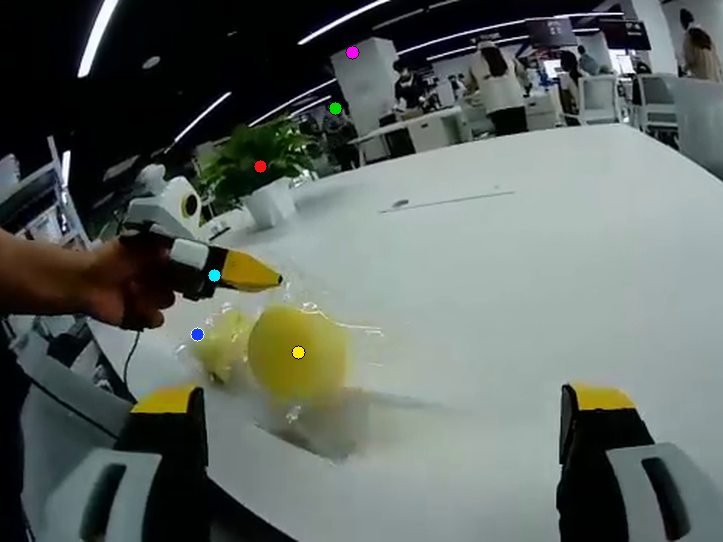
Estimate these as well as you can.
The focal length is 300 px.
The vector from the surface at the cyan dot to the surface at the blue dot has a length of 30 centimetres.
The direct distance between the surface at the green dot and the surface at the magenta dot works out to 124 centimetres.
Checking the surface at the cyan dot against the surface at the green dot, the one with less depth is the surface at the cyan dot.
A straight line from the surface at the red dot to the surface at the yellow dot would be 71 centimetres long.
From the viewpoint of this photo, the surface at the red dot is 79 centimetres away.
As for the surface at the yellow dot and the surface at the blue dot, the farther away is the surface at the blue dot.
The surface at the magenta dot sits 480 centimetres from the camera.
